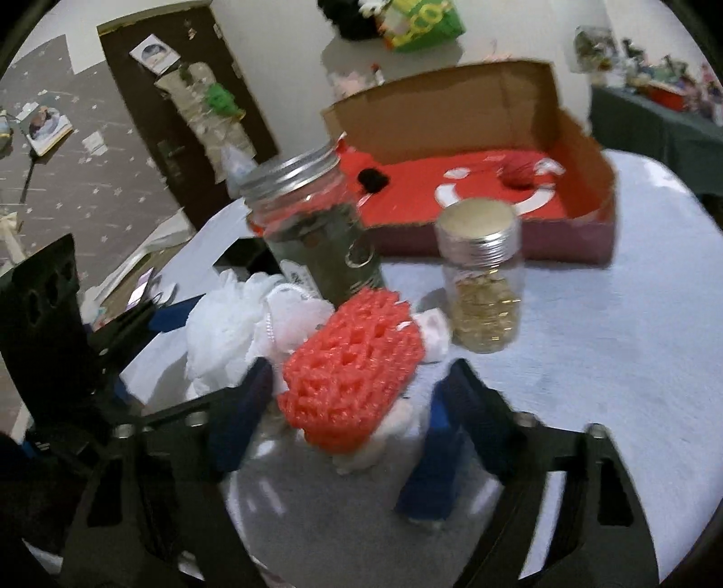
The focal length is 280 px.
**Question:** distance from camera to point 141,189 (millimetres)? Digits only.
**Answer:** 916

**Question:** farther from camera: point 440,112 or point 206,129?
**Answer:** point 206,129

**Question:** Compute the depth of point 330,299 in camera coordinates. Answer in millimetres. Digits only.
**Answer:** 155

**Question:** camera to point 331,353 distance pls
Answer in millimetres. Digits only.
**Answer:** 105

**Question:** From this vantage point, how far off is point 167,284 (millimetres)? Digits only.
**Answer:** 448

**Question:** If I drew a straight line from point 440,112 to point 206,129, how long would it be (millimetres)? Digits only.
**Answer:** 1364

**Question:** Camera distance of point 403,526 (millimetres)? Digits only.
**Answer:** 92

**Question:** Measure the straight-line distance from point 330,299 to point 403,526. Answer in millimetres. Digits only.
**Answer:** 126

